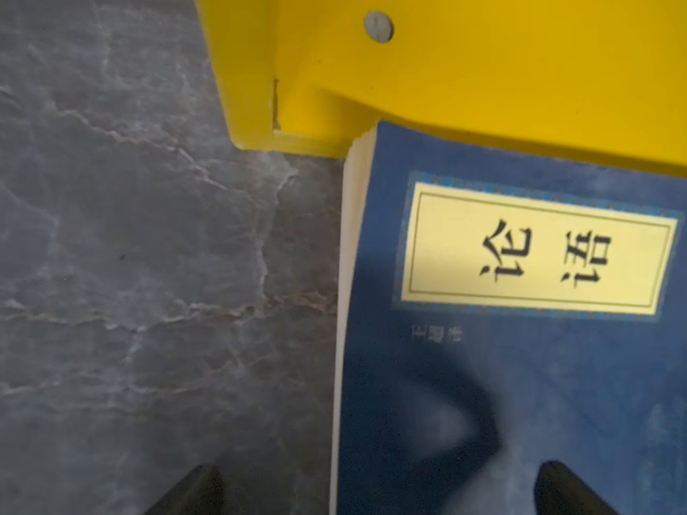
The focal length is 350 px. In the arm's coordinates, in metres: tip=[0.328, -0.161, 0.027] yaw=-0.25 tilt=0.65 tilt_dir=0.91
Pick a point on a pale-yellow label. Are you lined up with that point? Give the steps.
Pale-yellow label: pixel (495, 250)
Going straight down, the gripper lands at: (369, 485)
Gap right in the image ~ 0.033 m
Gap up in the image ~ 0.060 m
Image right, in the arm's axes = (cos(yaw), sin(yaw)) = (cos(-0.25), sin(-0.25)) = (0.969, -0.247)
Image up, in the arm's axes = (-sin(yaw), cos(yaw)) = (0.247, 0.969)
Move = gap right * image right + gap up * image up = 0.033 * (0.969, -0.247) + 0.060 * (0.247, 0.969) = (0.047, 0.050) m
Target = tip + move = (0.328, -0.161) + (0.047, 0.050) = (0.375, -0.111) m
Distance to move = sqrt(0.047**2 + 0.050**2) = 0.069 m
Lined up (within 0.02 m)? 0.069 >= 0.02, so no
